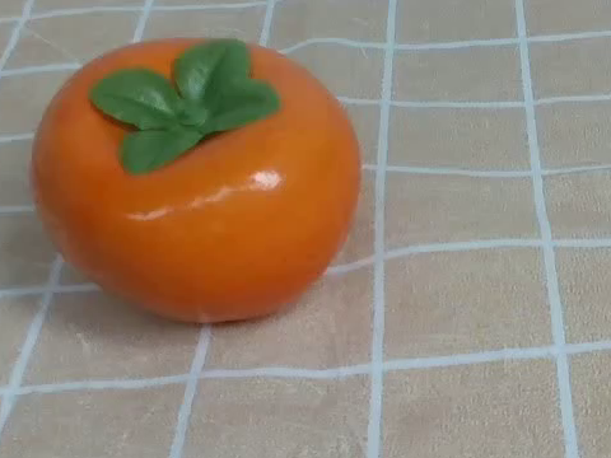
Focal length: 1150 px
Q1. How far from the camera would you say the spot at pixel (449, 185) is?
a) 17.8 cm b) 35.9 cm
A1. b

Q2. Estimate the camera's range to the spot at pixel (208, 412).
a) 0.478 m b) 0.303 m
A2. b

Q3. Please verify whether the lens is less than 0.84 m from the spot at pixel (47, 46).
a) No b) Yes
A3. b

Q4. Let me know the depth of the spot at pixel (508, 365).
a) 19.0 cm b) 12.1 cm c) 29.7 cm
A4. c

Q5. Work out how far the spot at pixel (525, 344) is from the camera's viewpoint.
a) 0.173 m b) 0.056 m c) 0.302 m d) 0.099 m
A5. c

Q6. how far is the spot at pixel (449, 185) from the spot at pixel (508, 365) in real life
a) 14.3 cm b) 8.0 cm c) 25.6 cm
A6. b

